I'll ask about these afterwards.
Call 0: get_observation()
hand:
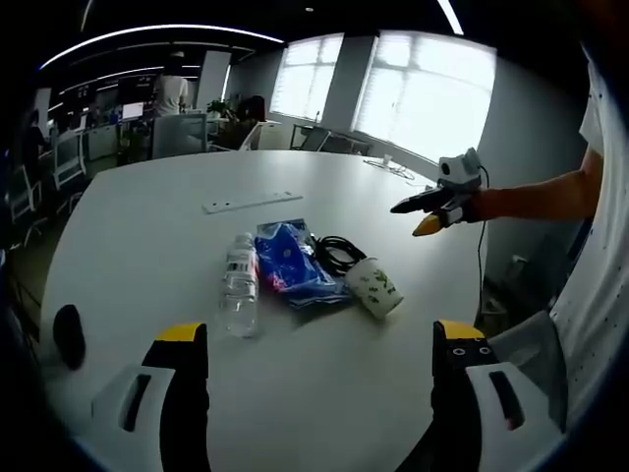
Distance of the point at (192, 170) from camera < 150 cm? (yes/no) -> yes
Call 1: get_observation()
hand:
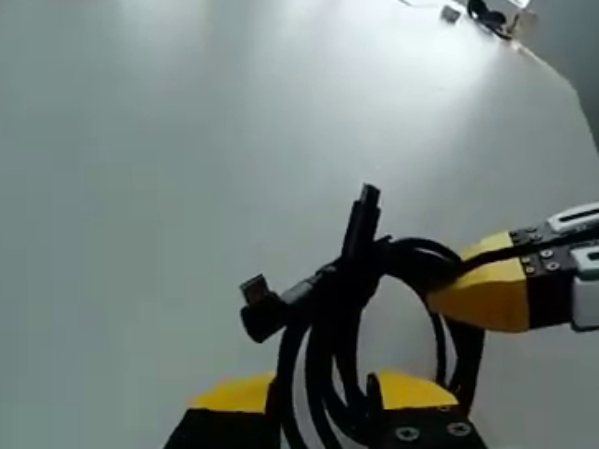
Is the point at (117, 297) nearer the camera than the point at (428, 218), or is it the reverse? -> point at (117, 297)
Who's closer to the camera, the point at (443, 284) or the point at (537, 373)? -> point at (443, 284)
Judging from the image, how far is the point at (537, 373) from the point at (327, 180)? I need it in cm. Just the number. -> 19.7
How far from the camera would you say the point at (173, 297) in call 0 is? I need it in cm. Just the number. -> 23.7
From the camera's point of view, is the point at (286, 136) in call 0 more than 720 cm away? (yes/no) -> no
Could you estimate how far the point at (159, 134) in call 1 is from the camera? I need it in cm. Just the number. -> 21.6
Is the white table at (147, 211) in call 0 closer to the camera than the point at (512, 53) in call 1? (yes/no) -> yes
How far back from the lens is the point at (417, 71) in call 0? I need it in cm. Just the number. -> 183.4
